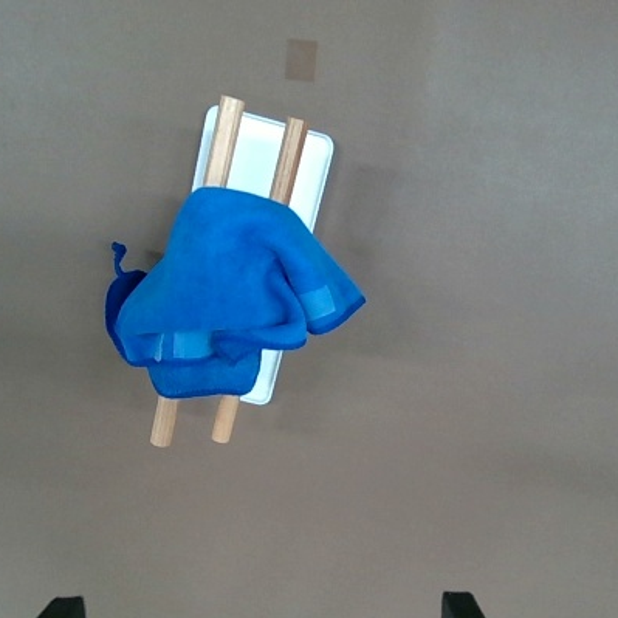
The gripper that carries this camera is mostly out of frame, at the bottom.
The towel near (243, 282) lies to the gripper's left.
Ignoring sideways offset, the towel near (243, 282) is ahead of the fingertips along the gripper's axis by 218mm.
